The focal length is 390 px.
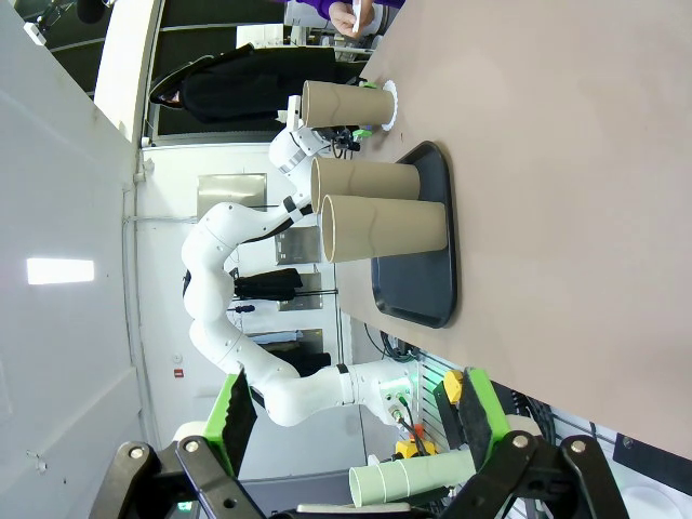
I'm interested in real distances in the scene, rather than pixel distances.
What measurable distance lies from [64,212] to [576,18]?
3.040m

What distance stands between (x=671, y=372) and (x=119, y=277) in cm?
414.2

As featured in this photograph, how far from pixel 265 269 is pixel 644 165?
4.162 meters

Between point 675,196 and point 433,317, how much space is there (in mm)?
400

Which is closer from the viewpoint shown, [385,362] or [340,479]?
[385,362]

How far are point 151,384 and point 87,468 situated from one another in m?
1.748

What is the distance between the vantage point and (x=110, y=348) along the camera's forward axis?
311.7cm

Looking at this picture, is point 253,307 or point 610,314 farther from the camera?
point 253,307

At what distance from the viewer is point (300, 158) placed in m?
0.843

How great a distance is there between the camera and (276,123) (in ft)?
14.552

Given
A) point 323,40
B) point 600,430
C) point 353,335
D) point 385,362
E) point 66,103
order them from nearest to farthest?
1. point 600,430
2. point 385,362
3. point 66,103
4. point 323,40
5. point 353,335

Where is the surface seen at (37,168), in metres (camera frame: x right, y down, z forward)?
(-1.956, -0.649, 1.841)

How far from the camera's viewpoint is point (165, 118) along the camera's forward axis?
3986 millimetres

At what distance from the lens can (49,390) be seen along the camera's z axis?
6.221 ft

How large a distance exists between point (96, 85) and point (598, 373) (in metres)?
4.792

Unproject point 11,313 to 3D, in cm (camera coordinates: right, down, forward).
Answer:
(-186.3, 23.3, 157.3)

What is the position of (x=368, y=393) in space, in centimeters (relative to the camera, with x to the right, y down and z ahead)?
(5.4, 32.2, 99.4)

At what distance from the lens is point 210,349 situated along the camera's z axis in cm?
88.3

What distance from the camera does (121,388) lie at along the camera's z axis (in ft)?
10.622

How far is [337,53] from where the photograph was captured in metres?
3.202

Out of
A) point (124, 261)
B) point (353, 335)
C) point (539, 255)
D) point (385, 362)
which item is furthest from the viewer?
point (353, 335)

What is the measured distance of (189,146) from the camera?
4083mm

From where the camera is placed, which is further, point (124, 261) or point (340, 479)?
point (340, 479)
